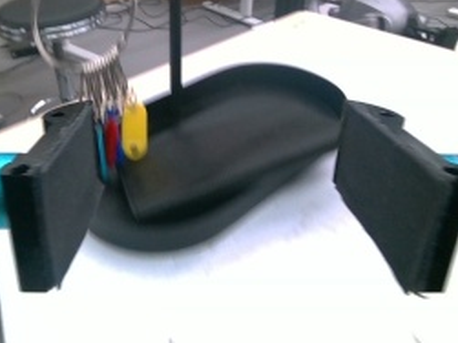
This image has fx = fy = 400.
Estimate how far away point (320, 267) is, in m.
0.277
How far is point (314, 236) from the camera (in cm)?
30.0
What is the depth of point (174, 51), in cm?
38.1
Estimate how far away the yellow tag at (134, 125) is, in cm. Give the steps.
True span ≈ 5.0 cm
Opposite edges: (134, 103), (134, 159)
Apparent span = 159 − 103 = 56 px
Depth = focal length × true span ÷ apparent span = 400 × 5.0 ÷ 56 = 35.7 cm
